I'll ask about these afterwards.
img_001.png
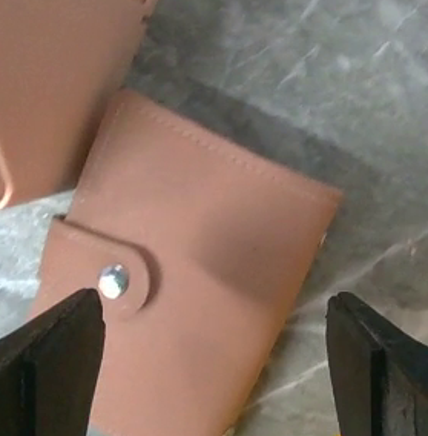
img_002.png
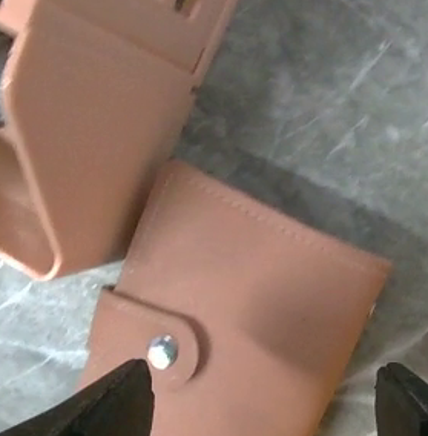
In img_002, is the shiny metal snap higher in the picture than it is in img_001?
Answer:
No.
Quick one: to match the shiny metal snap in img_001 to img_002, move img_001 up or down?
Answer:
Down.
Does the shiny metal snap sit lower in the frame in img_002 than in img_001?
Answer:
Yes.
